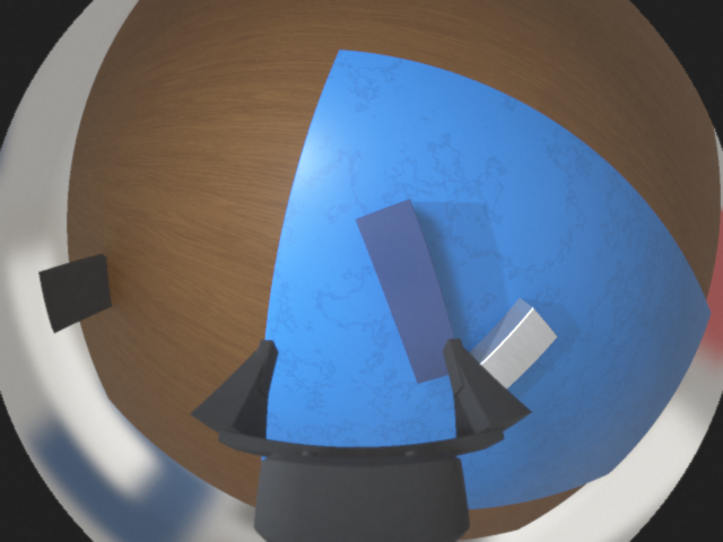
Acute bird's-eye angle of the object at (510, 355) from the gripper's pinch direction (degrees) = 53
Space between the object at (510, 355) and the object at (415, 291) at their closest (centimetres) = 2.5
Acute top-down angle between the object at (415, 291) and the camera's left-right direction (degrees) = 68
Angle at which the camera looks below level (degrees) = 75
